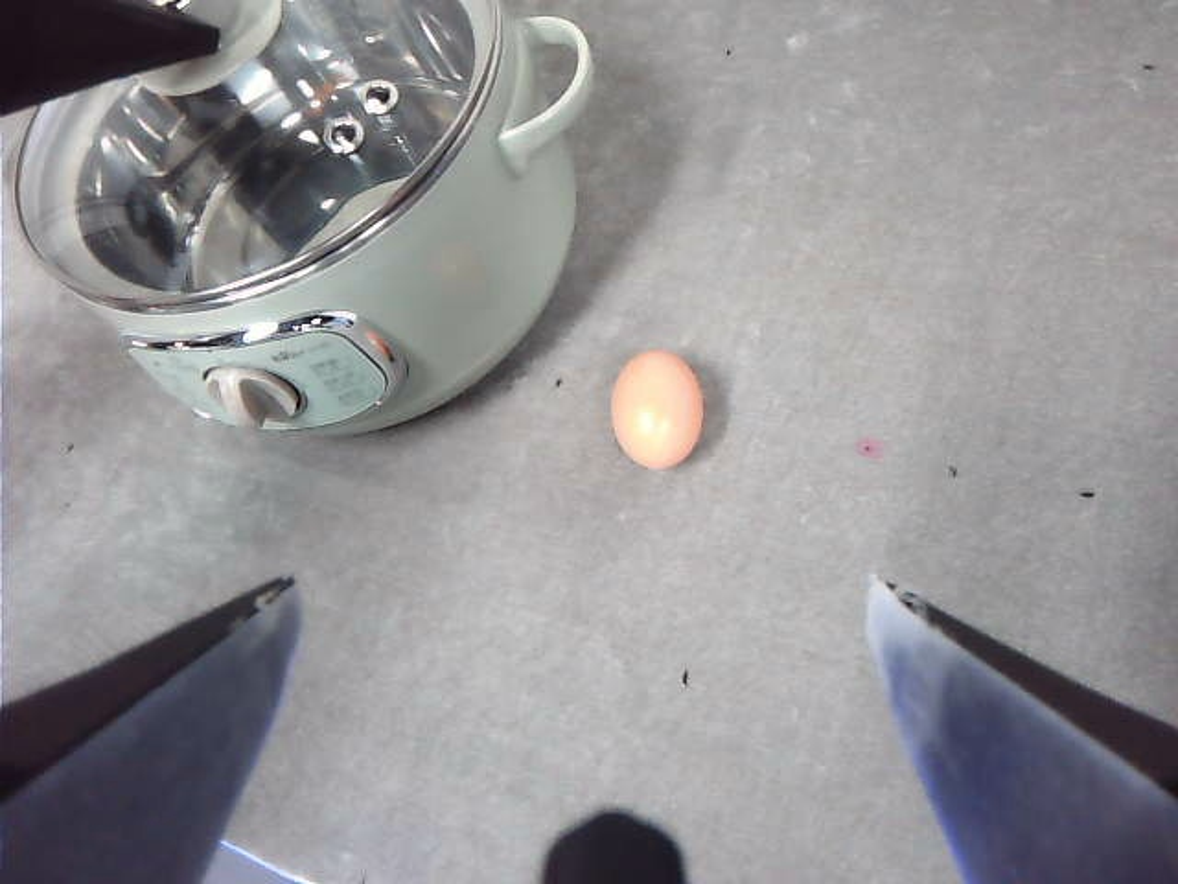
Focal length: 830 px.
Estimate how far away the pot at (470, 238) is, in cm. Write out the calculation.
True size ~ 25.0 cm
Edges: (17, 218), (573, 218)
Size in pixels = 573 - 17 = 556 px
Distance from the camera = focal length * true size / size in pixels = 830 * 25.0 / 556 = 37.3 cm
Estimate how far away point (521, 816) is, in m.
0.35
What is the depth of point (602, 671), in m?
0.36
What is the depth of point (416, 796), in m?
0.36
